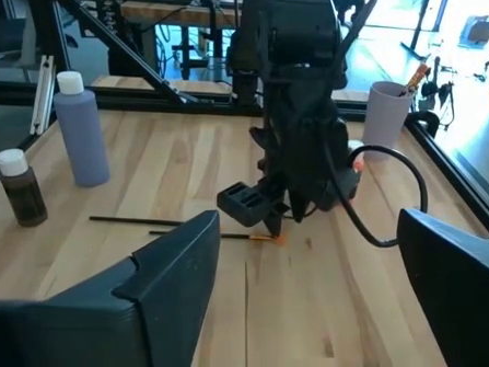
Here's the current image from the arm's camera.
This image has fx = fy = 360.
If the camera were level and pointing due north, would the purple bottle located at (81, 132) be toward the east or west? West.
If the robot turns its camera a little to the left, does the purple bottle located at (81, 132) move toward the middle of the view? Yes.
